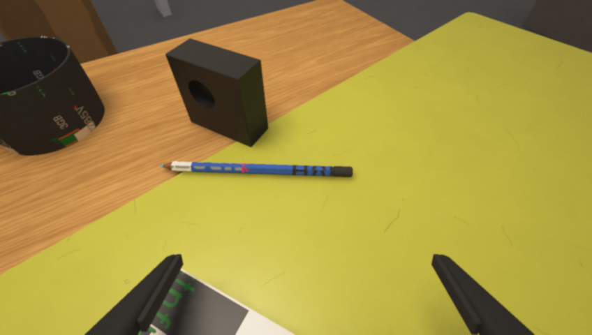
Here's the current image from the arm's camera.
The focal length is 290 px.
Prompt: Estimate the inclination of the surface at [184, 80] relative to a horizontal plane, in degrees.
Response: About 90 degrees

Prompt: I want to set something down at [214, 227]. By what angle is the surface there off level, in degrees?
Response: About 0 degrees

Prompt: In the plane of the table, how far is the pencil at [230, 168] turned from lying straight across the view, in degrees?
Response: About 3 degrees

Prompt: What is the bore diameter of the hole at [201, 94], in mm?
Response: About 24 millimetres

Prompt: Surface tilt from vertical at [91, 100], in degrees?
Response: About 3 degrees

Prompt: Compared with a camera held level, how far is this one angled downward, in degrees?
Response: About 51 degrees

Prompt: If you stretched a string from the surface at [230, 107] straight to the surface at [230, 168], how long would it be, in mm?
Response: About 43 millimetres

